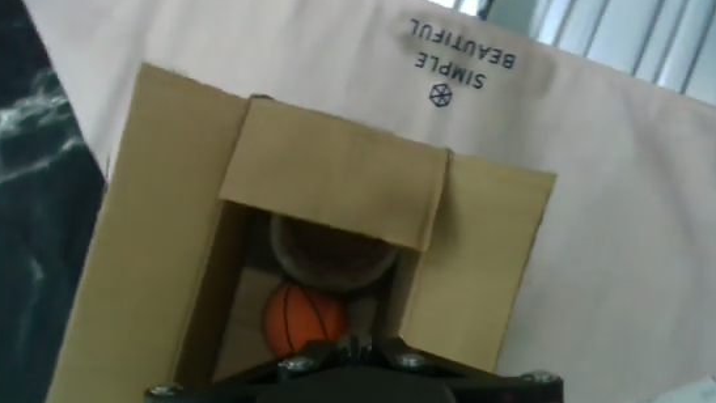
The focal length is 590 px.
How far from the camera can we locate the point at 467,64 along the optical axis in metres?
0.439

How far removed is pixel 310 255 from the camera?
0.398 metres

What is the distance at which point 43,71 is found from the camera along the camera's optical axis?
439 millimetres

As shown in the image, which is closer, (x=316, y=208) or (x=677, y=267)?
(x=316, y=208)

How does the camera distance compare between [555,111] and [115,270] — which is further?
[555,111]

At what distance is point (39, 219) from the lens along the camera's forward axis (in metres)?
0.442

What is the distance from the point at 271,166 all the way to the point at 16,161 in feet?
0.860

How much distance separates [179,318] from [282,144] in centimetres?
9.9

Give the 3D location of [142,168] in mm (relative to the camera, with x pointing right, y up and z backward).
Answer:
(-98, 15, -270)

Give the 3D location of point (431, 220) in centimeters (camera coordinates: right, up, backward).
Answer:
(3.6, -0.9, -28.6)

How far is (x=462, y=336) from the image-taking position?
0.279m

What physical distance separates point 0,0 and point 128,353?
309 millimetres

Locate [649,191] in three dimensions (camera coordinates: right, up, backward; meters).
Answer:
(0.217, 0.007, -0.440)

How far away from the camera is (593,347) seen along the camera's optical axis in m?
0.444

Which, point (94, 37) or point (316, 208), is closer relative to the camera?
point (316, 208)

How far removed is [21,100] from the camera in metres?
0.440

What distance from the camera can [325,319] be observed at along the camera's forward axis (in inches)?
15.27

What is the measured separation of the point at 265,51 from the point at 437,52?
5.07 inches

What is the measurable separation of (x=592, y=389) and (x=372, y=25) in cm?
31.6

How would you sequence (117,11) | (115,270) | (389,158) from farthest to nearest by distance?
(117,11) > (389,158) > (115,270)

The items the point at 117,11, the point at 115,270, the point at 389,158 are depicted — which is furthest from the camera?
the point at 117,11

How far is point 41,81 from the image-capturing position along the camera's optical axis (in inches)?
17.30

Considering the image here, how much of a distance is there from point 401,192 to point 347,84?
17.3 cm
